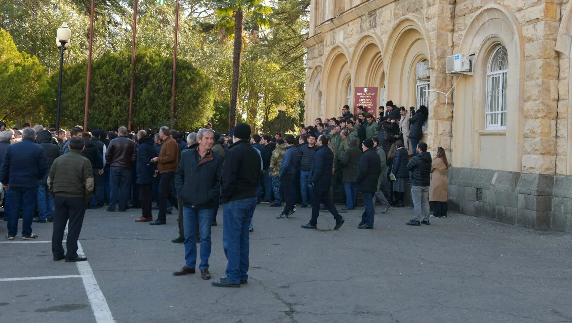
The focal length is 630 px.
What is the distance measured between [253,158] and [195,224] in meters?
1.16

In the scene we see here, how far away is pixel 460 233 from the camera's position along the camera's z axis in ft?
39.7

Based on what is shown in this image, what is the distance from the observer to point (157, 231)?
11.4m

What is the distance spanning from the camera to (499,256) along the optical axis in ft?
31.3

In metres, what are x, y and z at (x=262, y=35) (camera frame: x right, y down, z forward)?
(-1.90, -10.06, 50.31)

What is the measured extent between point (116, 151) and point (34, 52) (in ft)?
86.1

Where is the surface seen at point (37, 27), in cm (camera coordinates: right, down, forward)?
(-1450, -783, 3691)

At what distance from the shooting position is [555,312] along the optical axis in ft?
20.6

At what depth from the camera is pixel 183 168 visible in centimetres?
782

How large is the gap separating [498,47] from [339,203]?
579cm

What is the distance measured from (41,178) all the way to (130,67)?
1932 cm

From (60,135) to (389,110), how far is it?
30.1 ft

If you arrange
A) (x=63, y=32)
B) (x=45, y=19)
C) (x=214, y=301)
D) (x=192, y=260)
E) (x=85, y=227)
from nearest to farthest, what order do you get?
(x=214, y=301) < (x=192, y=260) < (x=85, y=227) < (x=63, y=32) < (x=45, y=19)

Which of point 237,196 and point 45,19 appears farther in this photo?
point 45,19

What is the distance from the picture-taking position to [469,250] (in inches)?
398

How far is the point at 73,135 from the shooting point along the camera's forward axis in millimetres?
12742

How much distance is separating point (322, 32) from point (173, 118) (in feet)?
27.3

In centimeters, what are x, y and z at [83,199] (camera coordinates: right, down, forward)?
(-278, 52, 867)

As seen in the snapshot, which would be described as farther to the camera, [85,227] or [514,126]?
[514,126]

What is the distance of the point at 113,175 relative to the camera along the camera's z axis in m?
14.4

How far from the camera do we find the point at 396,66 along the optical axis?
19672 millimetres

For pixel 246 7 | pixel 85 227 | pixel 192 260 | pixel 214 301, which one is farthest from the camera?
pixel 246 7

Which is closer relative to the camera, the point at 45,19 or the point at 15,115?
the point at 15,115
